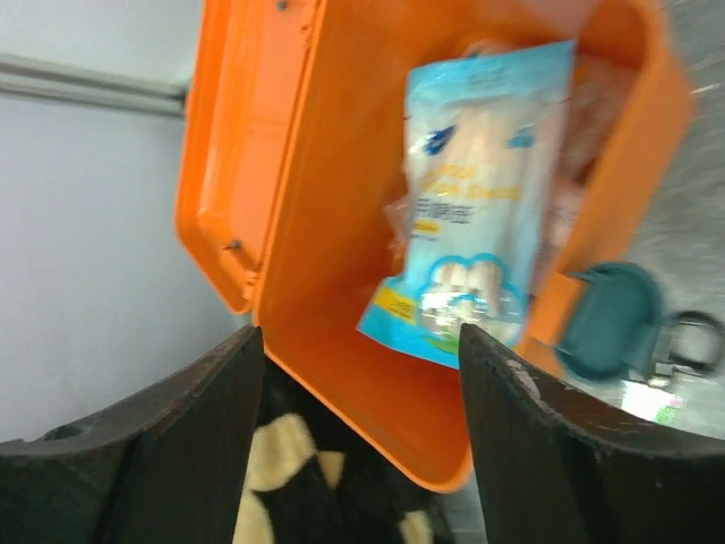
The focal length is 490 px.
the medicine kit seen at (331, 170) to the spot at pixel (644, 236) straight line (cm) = 17.9
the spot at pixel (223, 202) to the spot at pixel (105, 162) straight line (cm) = 20.8
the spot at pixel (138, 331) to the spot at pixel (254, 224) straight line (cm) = 23.8
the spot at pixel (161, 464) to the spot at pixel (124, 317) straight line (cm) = 48.2
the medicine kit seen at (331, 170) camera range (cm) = 28.7
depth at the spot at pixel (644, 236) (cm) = 26.8
